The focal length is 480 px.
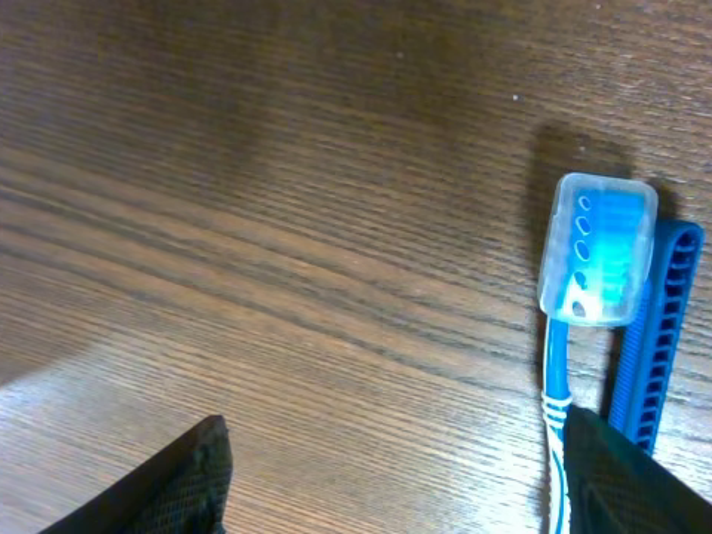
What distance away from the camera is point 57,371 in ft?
0.590

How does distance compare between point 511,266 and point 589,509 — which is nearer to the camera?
point 589,509

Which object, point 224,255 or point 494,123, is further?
point 224,255

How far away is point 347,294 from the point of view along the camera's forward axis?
0.146m

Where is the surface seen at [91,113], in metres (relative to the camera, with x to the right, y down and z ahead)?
(-0.082, -0.048, 0.153)

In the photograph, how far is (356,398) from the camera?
154 millimetres

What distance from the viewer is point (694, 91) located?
113mm

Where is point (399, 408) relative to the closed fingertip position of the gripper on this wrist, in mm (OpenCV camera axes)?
(10, 10, 57)

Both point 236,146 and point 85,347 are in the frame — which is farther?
point 85,347

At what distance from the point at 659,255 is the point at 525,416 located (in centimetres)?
6.0

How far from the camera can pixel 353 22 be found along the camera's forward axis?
0.128m

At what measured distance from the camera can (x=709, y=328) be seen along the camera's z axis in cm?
12.5

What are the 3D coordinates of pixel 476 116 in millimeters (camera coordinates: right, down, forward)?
(32, -40, 126)

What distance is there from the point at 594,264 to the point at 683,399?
2.19 inches

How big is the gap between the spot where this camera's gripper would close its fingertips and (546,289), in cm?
5.8

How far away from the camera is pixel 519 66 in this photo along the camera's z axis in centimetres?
12.1

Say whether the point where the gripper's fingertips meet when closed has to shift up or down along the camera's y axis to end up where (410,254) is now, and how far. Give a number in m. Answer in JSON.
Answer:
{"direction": "up", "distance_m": 0.038}

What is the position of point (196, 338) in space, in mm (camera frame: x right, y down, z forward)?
(-53, 24, 162)

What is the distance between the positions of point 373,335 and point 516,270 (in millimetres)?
47

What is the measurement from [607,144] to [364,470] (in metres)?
0.124

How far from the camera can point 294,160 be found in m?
0.140

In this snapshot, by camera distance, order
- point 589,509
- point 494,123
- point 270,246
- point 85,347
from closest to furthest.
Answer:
point 589,509, point 494,123, point 270,246, point 85,347

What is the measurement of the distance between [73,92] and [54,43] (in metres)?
0.015

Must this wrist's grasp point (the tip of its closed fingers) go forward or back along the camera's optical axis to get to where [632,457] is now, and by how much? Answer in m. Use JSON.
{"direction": "back", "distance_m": 0.024}

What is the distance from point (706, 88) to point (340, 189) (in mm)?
96

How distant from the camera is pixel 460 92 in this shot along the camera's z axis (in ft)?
0.412

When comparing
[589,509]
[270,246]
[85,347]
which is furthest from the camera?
[85,347]
